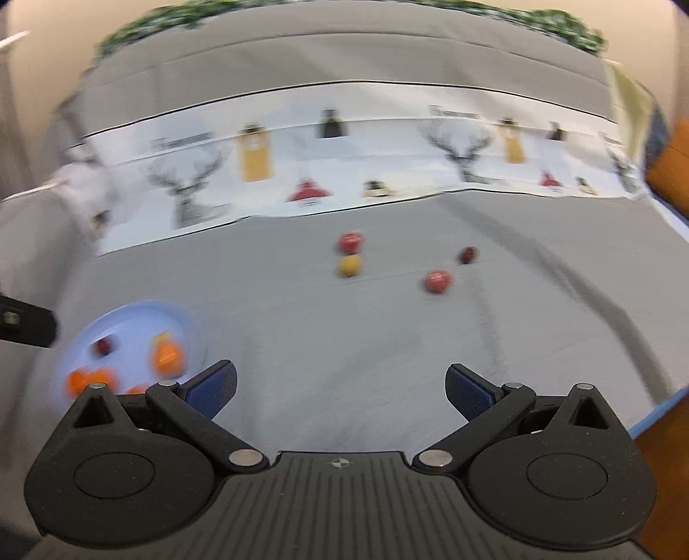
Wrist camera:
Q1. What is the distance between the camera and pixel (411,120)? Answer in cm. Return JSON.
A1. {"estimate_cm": 64.0}

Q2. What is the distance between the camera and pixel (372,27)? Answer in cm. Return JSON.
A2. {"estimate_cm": 54.6}

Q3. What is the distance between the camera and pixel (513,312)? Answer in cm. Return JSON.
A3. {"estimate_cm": 36.3}

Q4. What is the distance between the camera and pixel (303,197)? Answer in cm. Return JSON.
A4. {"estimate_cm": 62.0}

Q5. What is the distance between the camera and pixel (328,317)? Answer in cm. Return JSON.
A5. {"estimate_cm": 37.7}

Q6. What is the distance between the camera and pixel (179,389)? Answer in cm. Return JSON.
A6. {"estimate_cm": 9.0}

